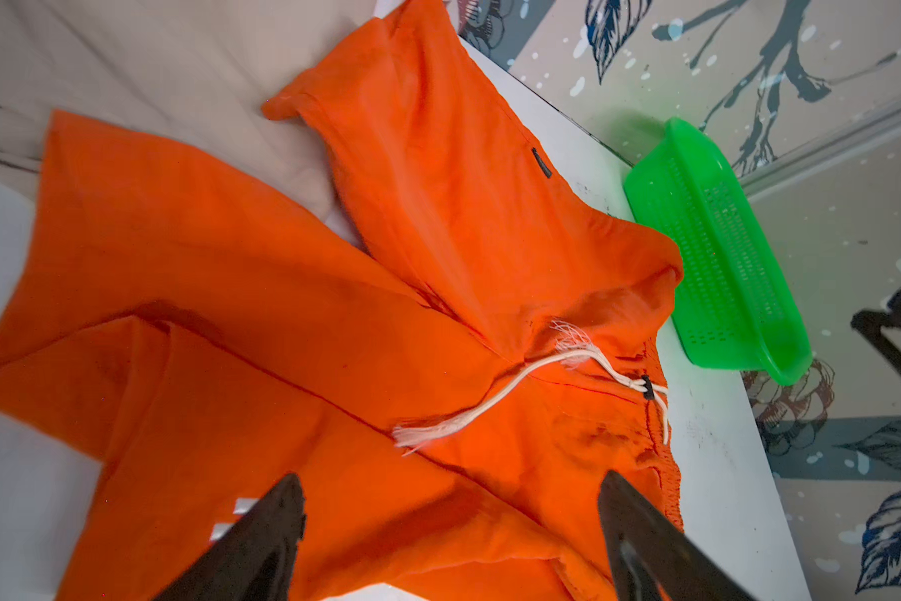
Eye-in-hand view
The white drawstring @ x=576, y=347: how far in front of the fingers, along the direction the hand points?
That'd be 19.1 centimeters.
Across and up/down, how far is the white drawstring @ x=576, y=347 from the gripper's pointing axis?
Go 11.9 centimeters right and 9.1 centimeters down.
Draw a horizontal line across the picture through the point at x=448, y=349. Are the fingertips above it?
No.
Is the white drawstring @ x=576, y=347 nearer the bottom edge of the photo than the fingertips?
No.
